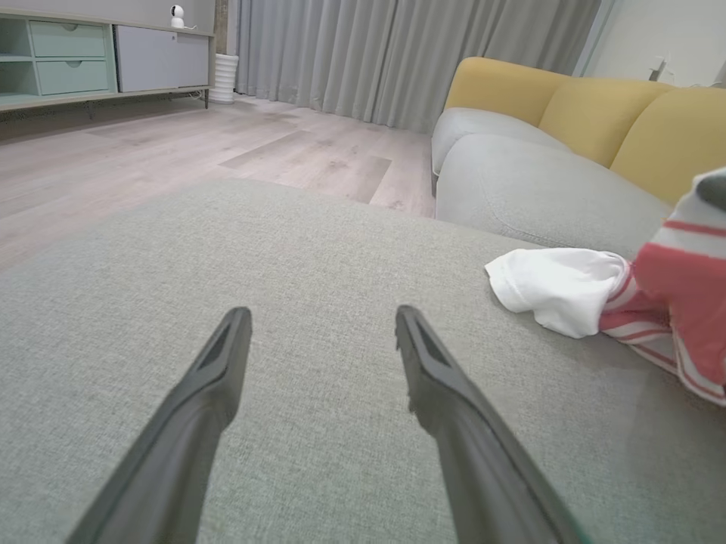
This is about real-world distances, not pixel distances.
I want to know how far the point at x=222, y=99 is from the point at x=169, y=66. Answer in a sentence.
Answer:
It's about 85.0 cm.
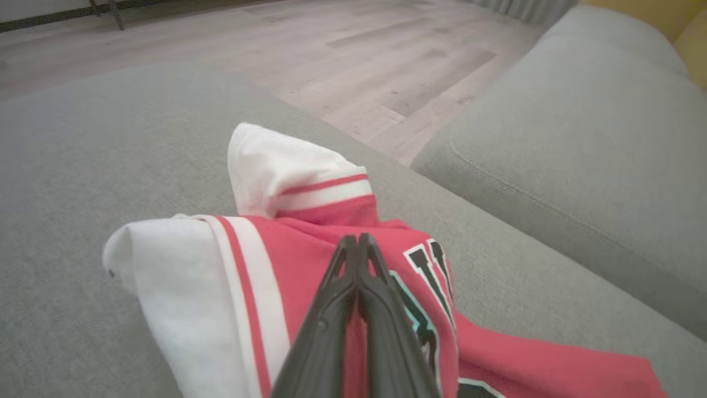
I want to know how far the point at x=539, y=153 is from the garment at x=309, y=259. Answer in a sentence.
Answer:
It's about 40.9 cm.
